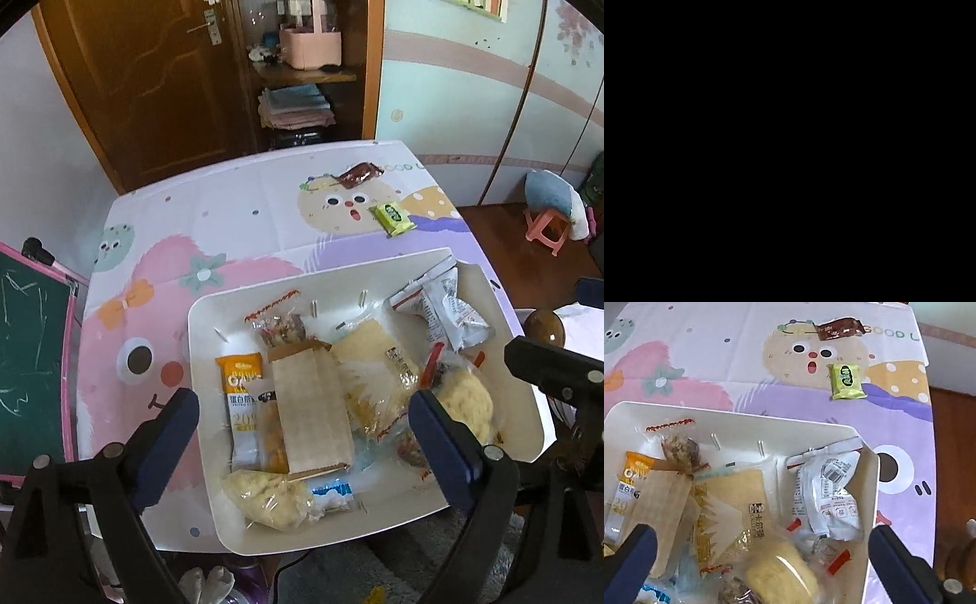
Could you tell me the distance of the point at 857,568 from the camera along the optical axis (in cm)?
23.2

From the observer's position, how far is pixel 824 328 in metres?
0.44

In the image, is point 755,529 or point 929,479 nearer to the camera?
point 755,529

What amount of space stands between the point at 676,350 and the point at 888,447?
387 millimetres

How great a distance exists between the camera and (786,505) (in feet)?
1.04

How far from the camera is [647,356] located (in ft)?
1.46

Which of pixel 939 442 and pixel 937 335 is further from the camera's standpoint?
pixel 939 442

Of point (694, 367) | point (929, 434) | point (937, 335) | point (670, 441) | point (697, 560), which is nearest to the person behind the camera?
point (697, 560)

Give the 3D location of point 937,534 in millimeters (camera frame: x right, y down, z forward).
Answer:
(572, 310, 934)

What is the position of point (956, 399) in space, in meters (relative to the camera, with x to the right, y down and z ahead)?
(0.835, -0.261, 1.192)

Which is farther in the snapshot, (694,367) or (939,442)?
(939,442)

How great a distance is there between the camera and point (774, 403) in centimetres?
38.8

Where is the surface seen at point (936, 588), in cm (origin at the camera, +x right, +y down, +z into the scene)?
(4.8, 4.3, 7.3)

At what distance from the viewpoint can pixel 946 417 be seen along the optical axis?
45.23 inches

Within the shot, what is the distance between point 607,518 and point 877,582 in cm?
33.4

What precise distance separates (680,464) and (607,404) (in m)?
0.24

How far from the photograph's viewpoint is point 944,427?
113.0 cm

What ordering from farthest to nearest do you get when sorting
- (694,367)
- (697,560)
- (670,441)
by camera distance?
(694,367) → (670,441) → (697,560)

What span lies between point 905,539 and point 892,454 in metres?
0.11

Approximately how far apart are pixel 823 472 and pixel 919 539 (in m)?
0.16

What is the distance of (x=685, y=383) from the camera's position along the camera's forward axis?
41.0 cm

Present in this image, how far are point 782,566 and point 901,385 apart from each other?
0.32 m

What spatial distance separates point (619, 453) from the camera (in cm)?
31.7
